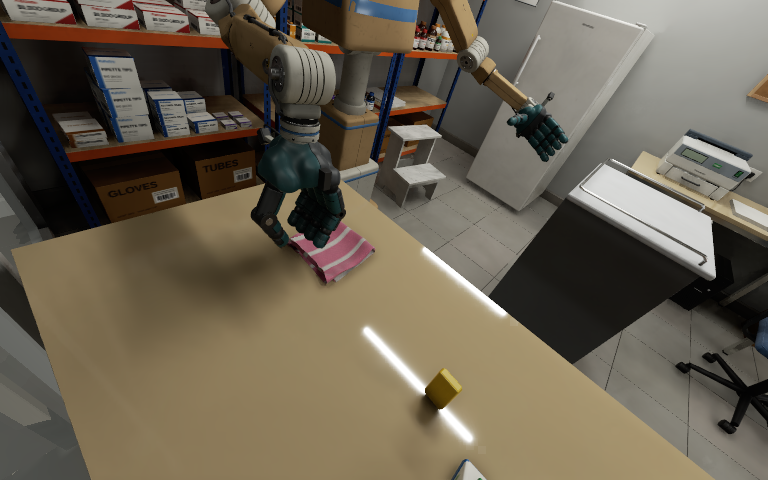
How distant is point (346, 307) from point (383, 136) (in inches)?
86.02

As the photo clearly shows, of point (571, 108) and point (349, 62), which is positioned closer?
point (349, 62)

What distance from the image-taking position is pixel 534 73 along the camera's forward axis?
2.254m

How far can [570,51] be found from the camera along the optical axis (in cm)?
206.8

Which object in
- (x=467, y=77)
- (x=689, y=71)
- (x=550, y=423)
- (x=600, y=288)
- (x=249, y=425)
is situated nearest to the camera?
(x=249, y=425)

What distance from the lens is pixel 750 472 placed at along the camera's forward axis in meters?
1.470

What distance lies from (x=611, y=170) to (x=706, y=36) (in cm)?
171.0

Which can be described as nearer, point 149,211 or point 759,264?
point 149,211

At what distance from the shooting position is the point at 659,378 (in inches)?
69.27

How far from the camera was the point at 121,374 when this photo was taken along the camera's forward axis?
41.3 cm

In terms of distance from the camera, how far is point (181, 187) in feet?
5.337

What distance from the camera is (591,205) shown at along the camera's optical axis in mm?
1051

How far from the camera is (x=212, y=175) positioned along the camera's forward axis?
1.704 meters

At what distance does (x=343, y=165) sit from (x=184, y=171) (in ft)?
3.732

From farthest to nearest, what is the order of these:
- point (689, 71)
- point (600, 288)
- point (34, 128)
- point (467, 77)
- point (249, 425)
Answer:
1. point (467, 77)
2. point (689, 71)
3. point (34, 128)
4. point (600, 288)
5. point (249, 425)

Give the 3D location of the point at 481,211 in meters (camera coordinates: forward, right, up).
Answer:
(2.641, 0.853, 0.249)

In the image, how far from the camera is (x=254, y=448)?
391 mm

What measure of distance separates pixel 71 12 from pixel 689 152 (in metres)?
3.136

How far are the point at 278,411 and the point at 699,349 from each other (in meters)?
2.821

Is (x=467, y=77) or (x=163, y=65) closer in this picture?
(x=163, y=65)

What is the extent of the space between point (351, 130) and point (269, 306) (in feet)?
2.622

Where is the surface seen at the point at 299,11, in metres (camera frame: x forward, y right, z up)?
(1.500, -0.420, 1.136)

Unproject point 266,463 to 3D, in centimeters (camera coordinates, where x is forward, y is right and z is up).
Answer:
(38.3, -14.9, -28.3)
